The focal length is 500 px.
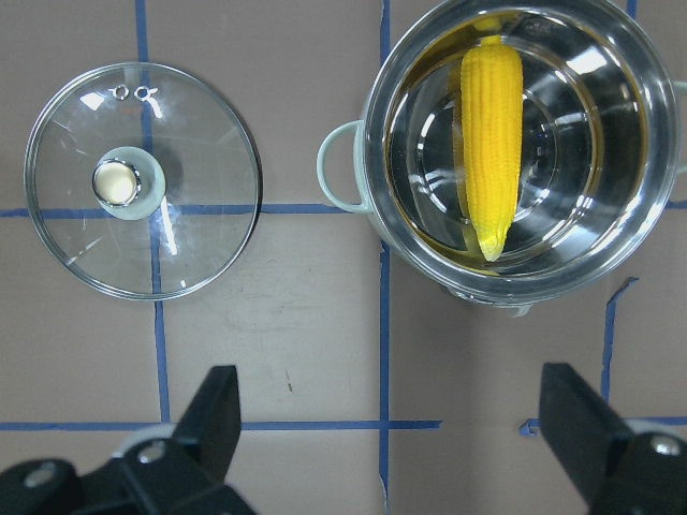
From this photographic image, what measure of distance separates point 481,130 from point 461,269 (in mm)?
110

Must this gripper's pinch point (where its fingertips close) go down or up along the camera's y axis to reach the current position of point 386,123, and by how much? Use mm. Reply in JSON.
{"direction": "up", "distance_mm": 136}

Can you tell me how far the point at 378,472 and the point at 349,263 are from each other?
232 millimetres

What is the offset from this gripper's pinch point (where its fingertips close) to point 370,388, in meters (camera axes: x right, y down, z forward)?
(0.008, 0.103, 0.374)

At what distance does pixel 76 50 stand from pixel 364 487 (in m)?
0.54

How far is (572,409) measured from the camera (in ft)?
0.40

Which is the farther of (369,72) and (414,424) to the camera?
(414,424)

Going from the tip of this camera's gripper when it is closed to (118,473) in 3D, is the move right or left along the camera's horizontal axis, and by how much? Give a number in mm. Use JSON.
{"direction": "left", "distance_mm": 55}

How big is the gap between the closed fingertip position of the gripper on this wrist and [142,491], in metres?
0.09

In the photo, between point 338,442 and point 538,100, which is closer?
point 538,100

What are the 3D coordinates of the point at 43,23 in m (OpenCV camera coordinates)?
(-0.301, -0.227, 0.486)

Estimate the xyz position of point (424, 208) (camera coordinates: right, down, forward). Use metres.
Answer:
(0.067, -0.044, 0.468)

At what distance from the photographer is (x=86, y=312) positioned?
52.4 cm

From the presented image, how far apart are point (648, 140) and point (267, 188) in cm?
33.7

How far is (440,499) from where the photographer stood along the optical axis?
0.55 meters

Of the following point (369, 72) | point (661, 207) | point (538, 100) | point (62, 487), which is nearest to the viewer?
point (62, 487)

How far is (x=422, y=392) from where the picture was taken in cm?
53.3

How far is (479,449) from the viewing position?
1.777 feet

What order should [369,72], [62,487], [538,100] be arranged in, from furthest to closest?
1. [369,72]
2. [538,100]
3. [62,487]

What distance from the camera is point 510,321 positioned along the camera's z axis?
0.52 metres

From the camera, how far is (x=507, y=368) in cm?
53.0

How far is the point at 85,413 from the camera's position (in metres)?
0.54

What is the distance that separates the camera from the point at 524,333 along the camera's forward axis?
1.721 ft

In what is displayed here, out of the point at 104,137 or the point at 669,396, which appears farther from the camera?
the point at 669,396

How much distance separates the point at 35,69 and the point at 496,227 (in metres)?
0.47

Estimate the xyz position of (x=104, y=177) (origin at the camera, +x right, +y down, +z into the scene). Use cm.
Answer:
(-21.5, -6.8, 43.6)

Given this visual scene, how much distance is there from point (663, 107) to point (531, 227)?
143 mm
